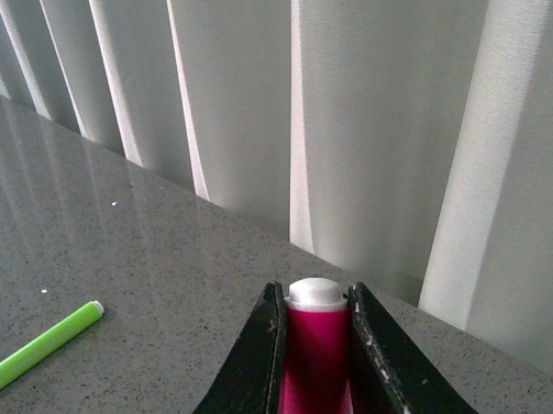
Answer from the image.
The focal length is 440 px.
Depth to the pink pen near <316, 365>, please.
9cm
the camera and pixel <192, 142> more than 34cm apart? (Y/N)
Y
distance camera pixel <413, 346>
8cm
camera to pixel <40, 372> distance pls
32cm
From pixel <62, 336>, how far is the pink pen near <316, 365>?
31cm
